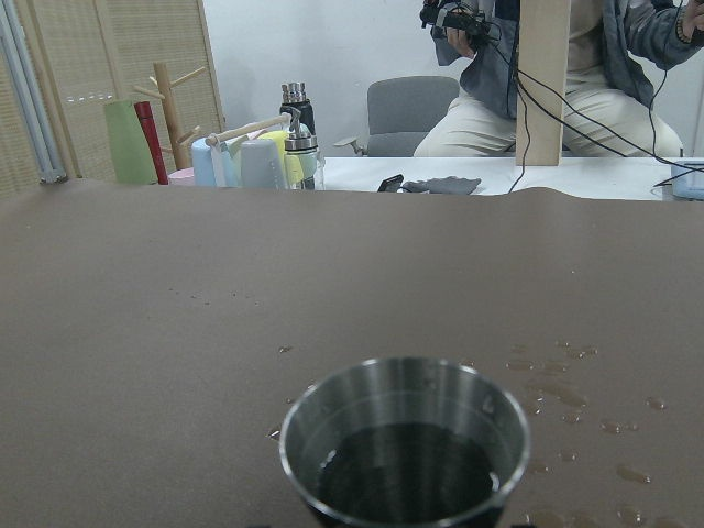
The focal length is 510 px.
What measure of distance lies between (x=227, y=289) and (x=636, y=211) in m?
0.419

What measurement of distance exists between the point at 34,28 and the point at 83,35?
18.6 centimetres

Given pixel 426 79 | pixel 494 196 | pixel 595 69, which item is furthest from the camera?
pixel 426 79

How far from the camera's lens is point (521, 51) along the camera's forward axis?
3.551 ft

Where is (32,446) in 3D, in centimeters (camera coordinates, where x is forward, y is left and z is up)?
(27.8, 17.5, -9.8)

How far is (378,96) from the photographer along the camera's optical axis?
2.357 m

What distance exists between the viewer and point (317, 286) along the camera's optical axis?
43.3cm

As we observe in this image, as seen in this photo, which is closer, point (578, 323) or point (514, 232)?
point (578, 323)

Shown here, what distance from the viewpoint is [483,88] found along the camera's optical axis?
1.445 metres

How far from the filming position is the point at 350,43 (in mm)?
2479

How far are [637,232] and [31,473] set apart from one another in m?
0.503

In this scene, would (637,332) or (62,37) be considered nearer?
(637,332)

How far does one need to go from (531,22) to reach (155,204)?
840 millimetres

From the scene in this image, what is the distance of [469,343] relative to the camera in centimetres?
33.3

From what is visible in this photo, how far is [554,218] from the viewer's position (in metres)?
0.533

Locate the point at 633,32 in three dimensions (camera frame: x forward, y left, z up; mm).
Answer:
(1367, -753, 630)

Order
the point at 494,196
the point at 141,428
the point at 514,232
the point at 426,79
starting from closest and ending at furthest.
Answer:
the point at 141,428 → the point at 514,232 → the point at 494,196 → the point at 426,79

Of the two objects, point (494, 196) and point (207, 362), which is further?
point (494, 196)

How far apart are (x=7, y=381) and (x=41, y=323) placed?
0.273 ft

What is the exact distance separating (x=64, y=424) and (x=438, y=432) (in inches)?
10.23

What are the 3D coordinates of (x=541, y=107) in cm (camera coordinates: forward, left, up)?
(110.1, -40.7, 34.4)

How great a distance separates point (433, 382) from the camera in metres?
0.117

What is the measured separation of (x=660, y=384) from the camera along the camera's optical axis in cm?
27.9
